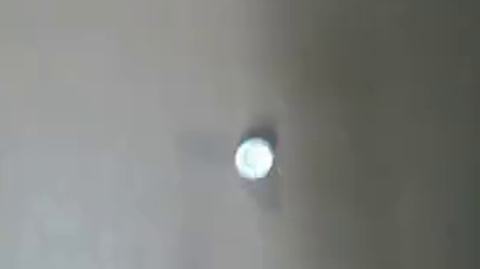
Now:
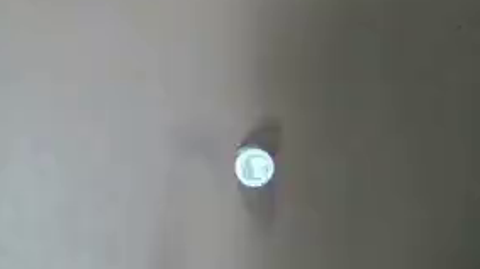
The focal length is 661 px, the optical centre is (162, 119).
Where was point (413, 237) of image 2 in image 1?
[420, 205]
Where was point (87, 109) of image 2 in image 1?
[91, 129]
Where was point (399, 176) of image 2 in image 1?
[396, 148]
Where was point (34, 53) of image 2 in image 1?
[35, 85]
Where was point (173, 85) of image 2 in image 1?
[168, 94]
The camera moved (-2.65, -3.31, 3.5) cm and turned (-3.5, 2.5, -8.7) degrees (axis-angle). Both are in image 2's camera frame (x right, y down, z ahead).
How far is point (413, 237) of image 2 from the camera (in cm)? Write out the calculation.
In image 1: (420, 205)
Lens distortion: small
Without the rotation = (420, 205) rotated by (3.5, -2.5, 8.7) degrees = (373, 198)
Disparity in x = 373 − 413 = -40 px
Pixels from centre = 373 − 162 = 211 px
Depth = (focal length × move right − pixels from centre × move ahead) / disparity = (661 × (-2.65) − 211 × 3.5) / (-40) = (-1751.65 − 738.5) / (-40) = -2490.15 / (-40) = 62.3 cm
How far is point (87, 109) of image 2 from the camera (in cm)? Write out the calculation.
In image 1: (91, 129)
Lens distortion: small
Without the rotation = (91, 129) rotated by (3.5, -2.5, 8.7) degrees = (64, 76)
Disparity in y = 76 − 109 = -33 px
Pixels from centre = 76 − 119 = -43 px
Depth = (focal length × move down − pixels from centre × move ahead) / disparity = (661 × (-3.31) − (-43) × 3.5) / (-33) = (-2187.91 − (-150.5)) / (-33) = -2037.41 / (-33) = 61.7 cm
